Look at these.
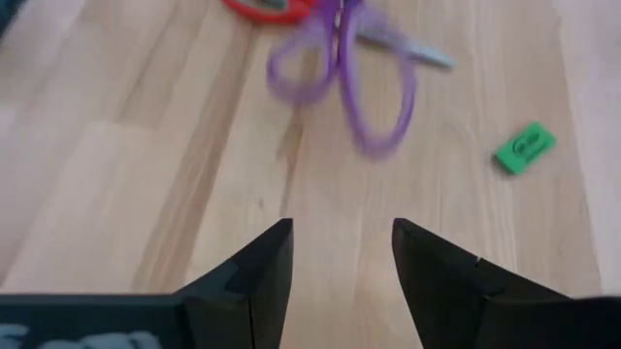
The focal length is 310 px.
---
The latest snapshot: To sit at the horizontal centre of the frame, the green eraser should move left.
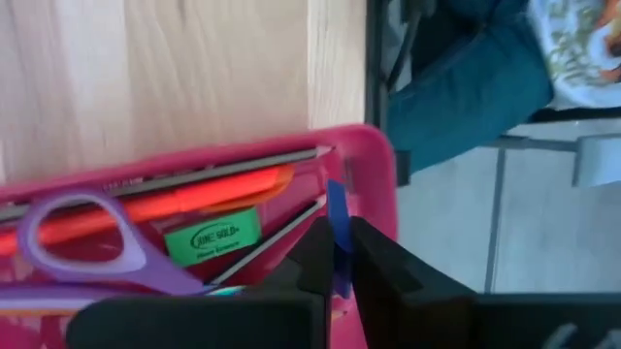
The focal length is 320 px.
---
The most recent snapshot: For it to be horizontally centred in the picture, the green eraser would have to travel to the right.
